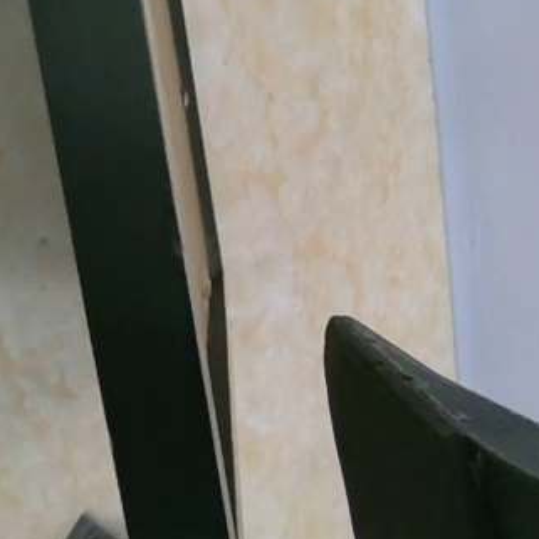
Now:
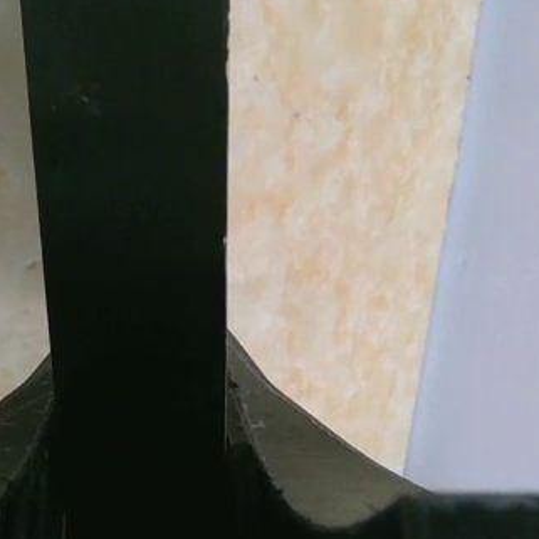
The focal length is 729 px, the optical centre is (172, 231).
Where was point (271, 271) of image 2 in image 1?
[277, 250]
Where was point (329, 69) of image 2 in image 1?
[294, 54]
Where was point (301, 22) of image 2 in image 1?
[258, 11]
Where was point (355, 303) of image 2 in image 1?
[369, 284]
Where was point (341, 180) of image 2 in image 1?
[328, 159]
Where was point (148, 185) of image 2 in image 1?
moved
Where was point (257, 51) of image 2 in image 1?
[222, 37]
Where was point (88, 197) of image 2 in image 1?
moved
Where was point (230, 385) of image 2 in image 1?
on the gripper
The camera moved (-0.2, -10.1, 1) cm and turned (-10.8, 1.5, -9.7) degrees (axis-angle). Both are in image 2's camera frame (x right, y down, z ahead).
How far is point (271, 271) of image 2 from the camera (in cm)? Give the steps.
Same point in image 1: (277, 250)
Lens distortion: small
With the camera's turn undone = (277, 250) rotated by (10.8, -1.5, 9.7) degrees = (266, 128)
Disparity in y = 128 - 271 = -143 px
Pixels from centre = 128 - 231 = -103 px
Depth = (focal length · move down - pixels from centre · move ahead) / disparity = (729 · (-10.1) - (-103) · 1) / (-143) = (-7362.9 - (-103)) / (-143) = -7259.9 / (-143) = 50.8 cm
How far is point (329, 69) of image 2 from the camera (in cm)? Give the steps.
Same point in image 1: (294, 54)
Lens distortion: small
With the camera's turn undone = (294, 54) rotated by (10.8, -1.5, 9.7) degrees = (323, -75)
Disparity in y = -75 - 69 = -144 px
Pixels from centre = -75 - 231 = -306 px
Depth = (focal length · move down - pixels from centre · move ahead) / disparity = (729 · (-10.1) - (-306) · 1) / (-144) = (-7362.9 - (-306)) / (-144) = -7056.9 / (-144) = 49.0 cm
